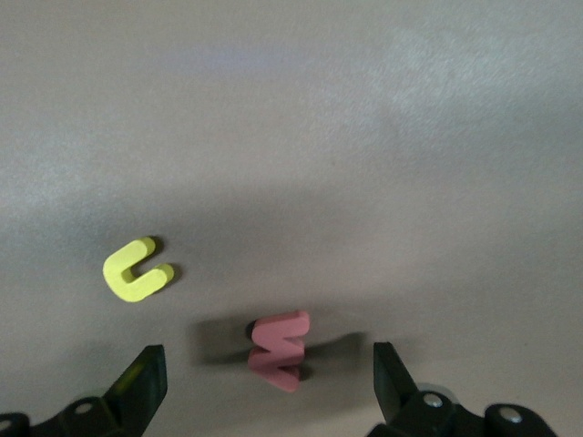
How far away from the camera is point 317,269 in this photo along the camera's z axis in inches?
6.10

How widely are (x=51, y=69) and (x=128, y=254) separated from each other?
0.082 meters

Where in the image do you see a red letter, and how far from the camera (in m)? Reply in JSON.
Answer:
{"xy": [280, 349], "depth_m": 0.154}

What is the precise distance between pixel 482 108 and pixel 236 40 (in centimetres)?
10.3

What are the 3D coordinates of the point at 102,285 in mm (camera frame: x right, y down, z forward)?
(-87, 30, 159)

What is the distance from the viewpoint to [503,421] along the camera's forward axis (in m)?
0.093

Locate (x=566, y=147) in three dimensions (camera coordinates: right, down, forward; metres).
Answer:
(0.113, -0.030, 0.144)

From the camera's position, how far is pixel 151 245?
0.151 metres

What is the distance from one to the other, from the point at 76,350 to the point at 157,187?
0.290ft

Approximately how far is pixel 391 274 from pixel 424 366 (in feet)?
0.155

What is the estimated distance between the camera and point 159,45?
142 millimetres

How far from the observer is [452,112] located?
0.143m

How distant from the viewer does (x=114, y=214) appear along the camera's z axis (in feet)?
0.502

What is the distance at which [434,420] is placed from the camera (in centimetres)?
9.5

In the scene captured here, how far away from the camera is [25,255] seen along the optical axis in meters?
0.157
